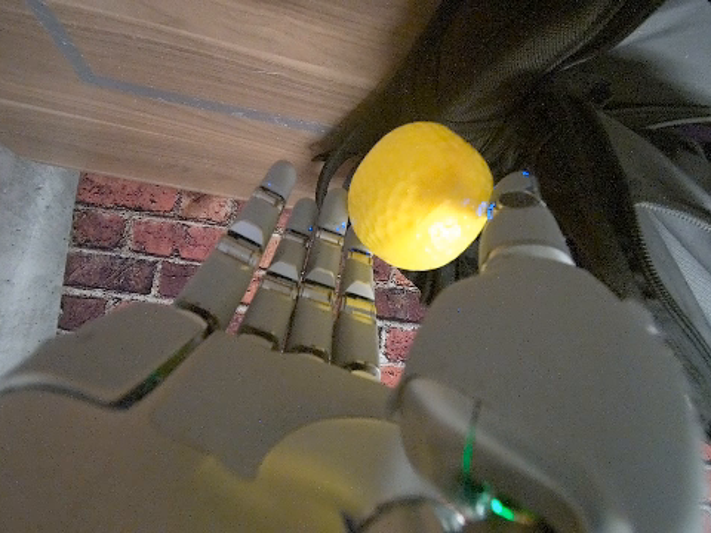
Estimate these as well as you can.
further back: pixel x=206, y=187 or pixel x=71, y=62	Pixel x=206, y=187
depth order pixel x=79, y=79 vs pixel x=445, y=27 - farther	Pixel x=79, y=79
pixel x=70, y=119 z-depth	16 inches
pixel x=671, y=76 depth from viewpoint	9 inches
